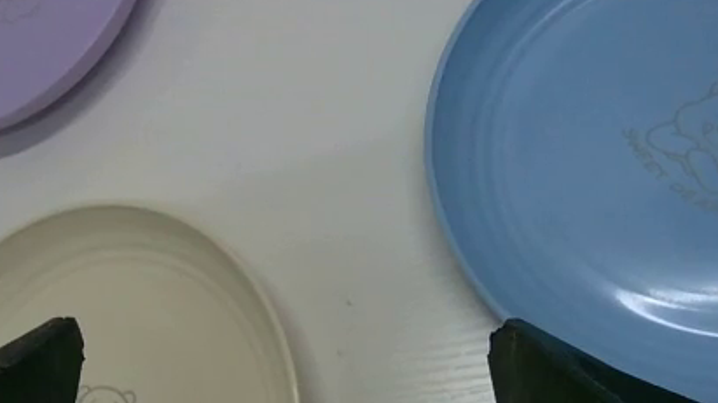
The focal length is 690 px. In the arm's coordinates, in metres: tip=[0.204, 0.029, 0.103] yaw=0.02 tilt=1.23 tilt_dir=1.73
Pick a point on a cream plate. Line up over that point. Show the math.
Cream plate: at (102, 400)
Spot straight below the gripper: (399, 394)
Gap right in the picture ~ -0.127 m
Gap up in the picture ~ 0.003 m
Picture right, in the arm's axes = (cos(yaw), sin(yaw)) = (cos(0.02), sin(0.02)) = (1.000, 0.020)
Picture up, in the arm's axes = (-sin(yaw), cos(yaw)) = (-0.020, 1.000)
Move = gap right * picture right + gap up * picture up = -0.127 * (1.000, 0.020) + 0.003 * (-0.020, 1.000) = (-0.127, 0.000) m
Goal = tip + move = (0.204, 0.029) + (-0.127, 0.000) = (0.077, 0.029) m
Length of the move = sqrt((-0.127)**2 + 0.000**2) = 0.127 m
Already lined up (within 0.02 m)? 0.127 >= 0.02, so no
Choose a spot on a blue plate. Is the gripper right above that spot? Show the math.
Blue plate: at (668, 157)
Spot straight below the gripper: (399, 394)
Gap right in the picture ~ 0.103 m
Gap up in the picture ~ 0.077 m
Picture right, in the arm's axes = (cos(yaw), sin(yaw)) = (cos(0.02), sin(0.02)) = (1.000, 0.020)
Picture up, in the arm's axes = (-sin(yaw), cos(yaw)) = (-0.020, 1.000)
Move = gap right * picture right + gap up * picture up = 0.103 * (1.000, 0.020) + 0.077 * (-0.020, 1.000) = (0.101, 0.079) m
Goal = tip + move = (0.204, 0.029) + (0.101, 0.079) = (0.305, 0.108) m
Length of the move = sqrt(0.101**2 + 0.079**2) = 0.128 m
Lined up (within 0.02 m)? 0.128 >= 0.02, so no
